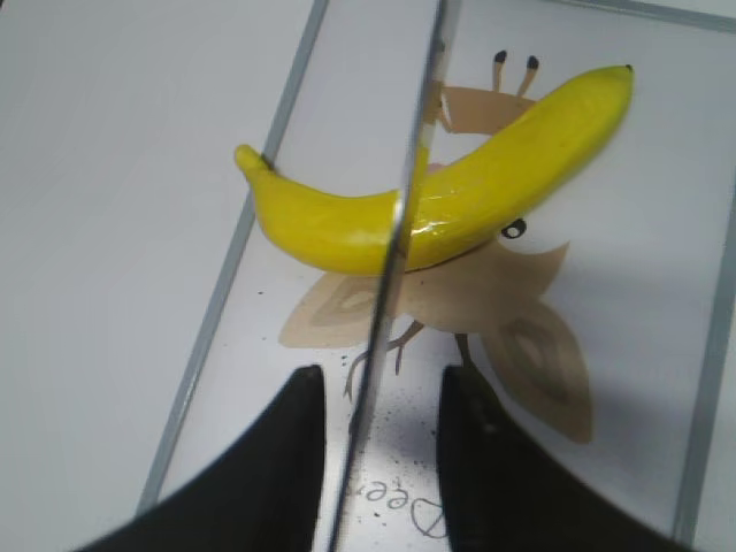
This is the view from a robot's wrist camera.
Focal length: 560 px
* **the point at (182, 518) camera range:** 0.067 metres
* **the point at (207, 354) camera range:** 0.264 metres
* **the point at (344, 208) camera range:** 0.233 metres
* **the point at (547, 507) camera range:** 0.070 metres
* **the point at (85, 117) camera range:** 0.306 metres
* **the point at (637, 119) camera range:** 0.259 metres
